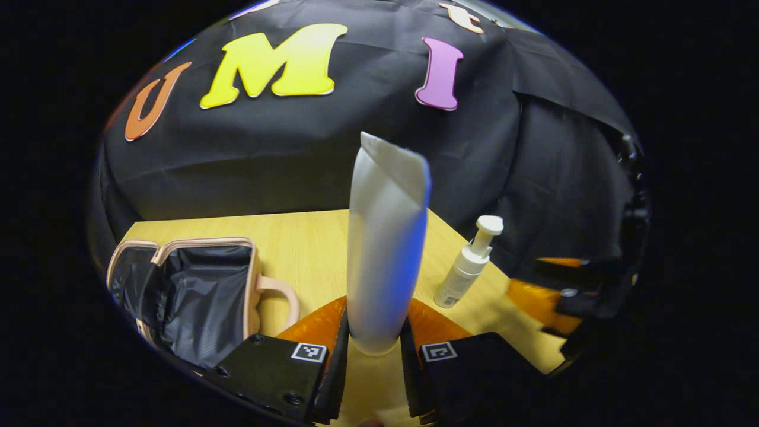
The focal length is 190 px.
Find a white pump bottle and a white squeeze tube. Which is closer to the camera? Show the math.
White pump bottle: pixel (465, 273), depth ≈ 21.4 cm
White squeeze tube: pixel (385, 237), depth ≈ 7.2 cm
Comparison: 7.2 < 21.4
Closer: white squeeze tube
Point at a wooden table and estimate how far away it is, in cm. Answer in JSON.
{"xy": [308, 243], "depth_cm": 37.8}
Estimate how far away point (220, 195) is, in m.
0.35
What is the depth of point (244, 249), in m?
0.25
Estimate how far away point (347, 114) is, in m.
0.36
